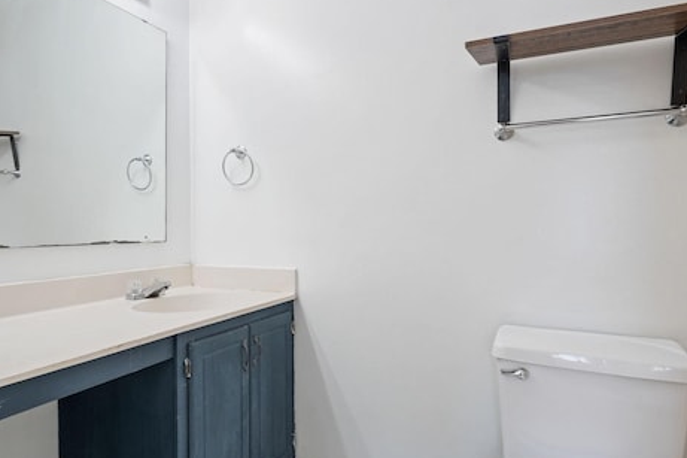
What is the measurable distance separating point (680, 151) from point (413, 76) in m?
0.88

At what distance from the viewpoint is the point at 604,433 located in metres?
1.17

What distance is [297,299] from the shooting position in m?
1.83

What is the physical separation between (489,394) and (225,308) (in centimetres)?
100

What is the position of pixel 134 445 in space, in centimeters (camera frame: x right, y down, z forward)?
(-66, 68, 130)

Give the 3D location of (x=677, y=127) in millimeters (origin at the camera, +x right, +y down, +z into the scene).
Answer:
(993, -298, 1322)

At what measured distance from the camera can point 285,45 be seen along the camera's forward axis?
187 centimetres

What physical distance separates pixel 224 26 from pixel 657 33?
1670mm

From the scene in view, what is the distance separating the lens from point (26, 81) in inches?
56.7

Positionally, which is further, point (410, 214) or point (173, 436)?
point (410, 214)

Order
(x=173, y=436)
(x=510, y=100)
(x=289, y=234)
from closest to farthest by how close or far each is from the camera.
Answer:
(x=173, y=436)
(x=510, y=100)
(x=289, y=234)

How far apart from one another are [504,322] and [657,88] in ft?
2.82

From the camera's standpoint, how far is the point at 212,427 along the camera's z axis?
1364 millimetres

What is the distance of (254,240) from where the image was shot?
1929 millimetres

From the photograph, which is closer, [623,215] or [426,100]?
[623,215]

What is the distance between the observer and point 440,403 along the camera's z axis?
1.59 m

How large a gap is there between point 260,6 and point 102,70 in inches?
28.4

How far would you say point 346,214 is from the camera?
5.73 ft

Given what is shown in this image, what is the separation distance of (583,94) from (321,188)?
98 centimetres

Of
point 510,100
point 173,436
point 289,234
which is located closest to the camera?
point 173,436

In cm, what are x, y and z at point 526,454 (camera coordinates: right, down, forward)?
(54, 67, 126)

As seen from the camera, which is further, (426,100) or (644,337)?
(426,100)

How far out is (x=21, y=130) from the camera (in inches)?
56.0
